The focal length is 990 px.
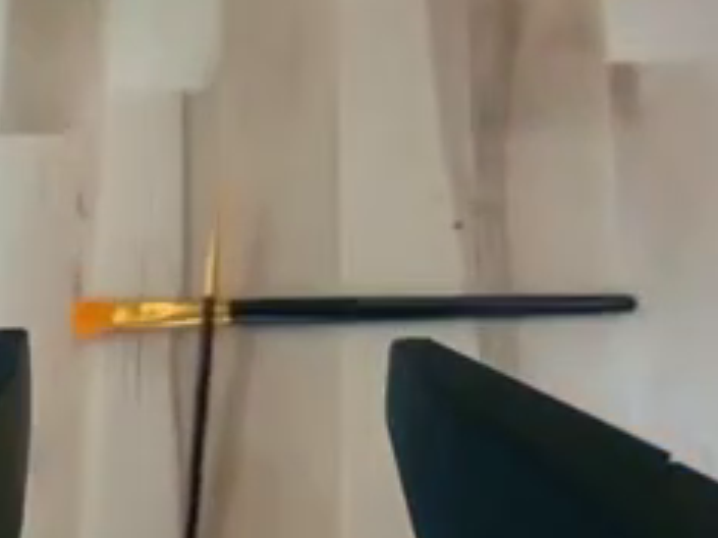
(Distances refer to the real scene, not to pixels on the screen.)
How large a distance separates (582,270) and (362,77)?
3.82 inches

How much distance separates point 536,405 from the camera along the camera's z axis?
3.67 inches

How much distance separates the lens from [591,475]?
7.9 centimetres

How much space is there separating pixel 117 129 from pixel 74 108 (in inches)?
0.78

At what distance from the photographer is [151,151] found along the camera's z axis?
355mm

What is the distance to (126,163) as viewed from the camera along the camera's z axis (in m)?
0.355

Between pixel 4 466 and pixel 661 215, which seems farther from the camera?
pixel 661 215

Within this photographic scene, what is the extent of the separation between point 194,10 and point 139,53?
26 mm

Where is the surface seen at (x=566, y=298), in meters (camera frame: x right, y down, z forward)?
(0.062, 0.008, 0.337)

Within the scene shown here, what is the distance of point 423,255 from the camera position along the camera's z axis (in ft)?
1.126

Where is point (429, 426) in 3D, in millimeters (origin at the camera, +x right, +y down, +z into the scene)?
(6, 15, 101)

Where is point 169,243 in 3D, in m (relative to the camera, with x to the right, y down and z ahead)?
(-0.068, -0.009, 0.348)

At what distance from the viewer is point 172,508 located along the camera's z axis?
0.331 m

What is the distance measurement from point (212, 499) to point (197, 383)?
1.51 inches

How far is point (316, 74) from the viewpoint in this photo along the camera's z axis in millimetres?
357

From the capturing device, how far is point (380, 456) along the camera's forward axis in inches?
13.07

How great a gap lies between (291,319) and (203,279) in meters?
0.035

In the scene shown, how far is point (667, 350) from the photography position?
0.334 m

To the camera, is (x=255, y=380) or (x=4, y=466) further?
(x=255, y=380)

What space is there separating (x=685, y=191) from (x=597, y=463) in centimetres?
27.7

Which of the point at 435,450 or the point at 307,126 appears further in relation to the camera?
the point at 307,126
